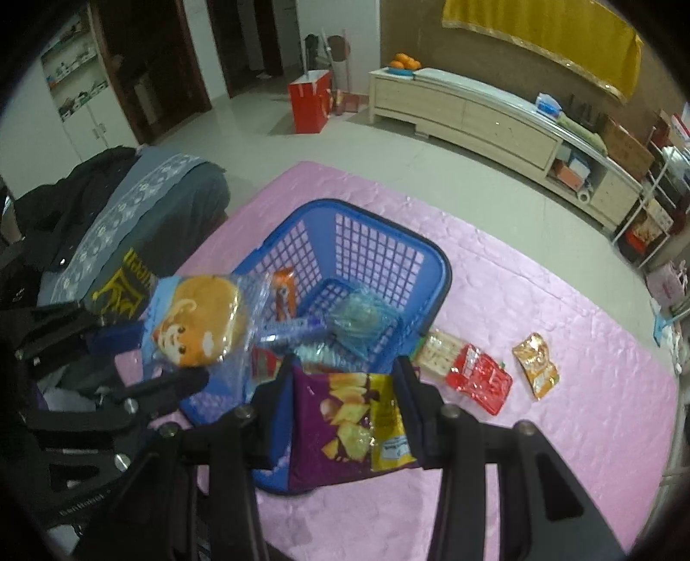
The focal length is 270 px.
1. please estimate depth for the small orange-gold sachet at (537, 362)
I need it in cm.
The depth is 29.7 cm.
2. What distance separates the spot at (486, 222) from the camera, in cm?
Maybe 104.8 cm.
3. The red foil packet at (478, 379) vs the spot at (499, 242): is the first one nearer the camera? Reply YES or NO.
YES
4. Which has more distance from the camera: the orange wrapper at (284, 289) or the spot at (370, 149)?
I think the spot at (370, 149).
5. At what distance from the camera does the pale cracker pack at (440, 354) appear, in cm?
31.6 cm, roughly.
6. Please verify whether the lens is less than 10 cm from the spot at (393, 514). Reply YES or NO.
NO
